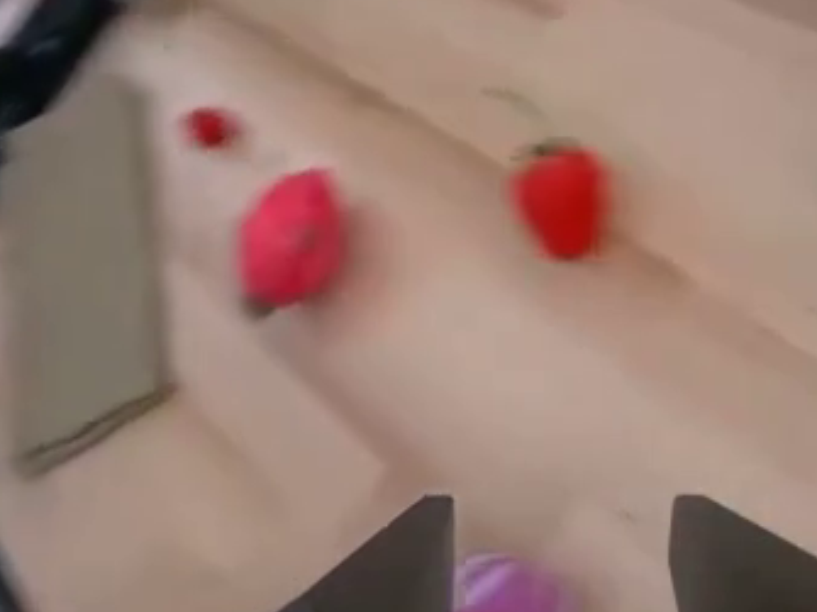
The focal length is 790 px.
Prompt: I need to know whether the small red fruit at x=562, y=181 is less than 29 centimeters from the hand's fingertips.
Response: Yes

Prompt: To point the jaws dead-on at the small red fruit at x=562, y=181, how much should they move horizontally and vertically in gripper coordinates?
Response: 1.3 centimeters to the right / 2.2 centimeters up

